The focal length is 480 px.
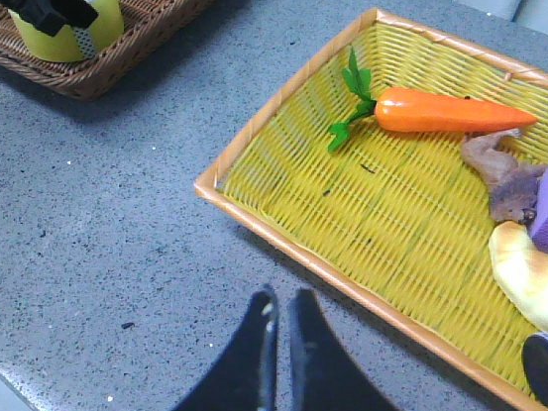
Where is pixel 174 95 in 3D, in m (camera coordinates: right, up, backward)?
(-0.106, 0.118, -0.518)

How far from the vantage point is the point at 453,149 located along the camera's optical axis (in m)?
0.463

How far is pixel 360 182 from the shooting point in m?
0.443

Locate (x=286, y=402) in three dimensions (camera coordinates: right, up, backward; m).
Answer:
(0.003, -0.042, -0.105)

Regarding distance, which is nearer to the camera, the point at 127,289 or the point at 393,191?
the point at 127,289

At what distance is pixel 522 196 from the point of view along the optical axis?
395mm

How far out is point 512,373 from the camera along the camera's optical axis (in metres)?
0.344

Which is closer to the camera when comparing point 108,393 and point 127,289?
point 108,393

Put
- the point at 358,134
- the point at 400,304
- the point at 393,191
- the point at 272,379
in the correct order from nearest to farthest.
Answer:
1. the point at 272,379
2. the point at 400,304
3. the point at 393,191
4. the point at 358,134

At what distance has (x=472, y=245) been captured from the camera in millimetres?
405

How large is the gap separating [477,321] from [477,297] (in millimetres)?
19

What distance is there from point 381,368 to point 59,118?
0.389 m

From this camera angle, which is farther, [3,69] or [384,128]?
[3,69]

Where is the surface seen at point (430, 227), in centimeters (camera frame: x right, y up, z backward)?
(13.4, -1.9, -41.5)

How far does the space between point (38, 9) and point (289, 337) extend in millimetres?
405

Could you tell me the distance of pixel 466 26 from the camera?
581 millimetres

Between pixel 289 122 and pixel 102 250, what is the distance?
19.5 cm

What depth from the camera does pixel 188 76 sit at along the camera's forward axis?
53.4cm

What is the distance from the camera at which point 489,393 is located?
34.8 cm

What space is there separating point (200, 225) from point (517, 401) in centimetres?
26.8

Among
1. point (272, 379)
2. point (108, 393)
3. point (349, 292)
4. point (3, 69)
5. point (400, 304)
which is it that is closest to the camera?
point (272, 379)

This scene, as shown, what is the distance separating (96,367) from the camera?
0.360m

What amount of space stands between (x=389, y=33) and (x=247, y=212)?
26.2 centimetres
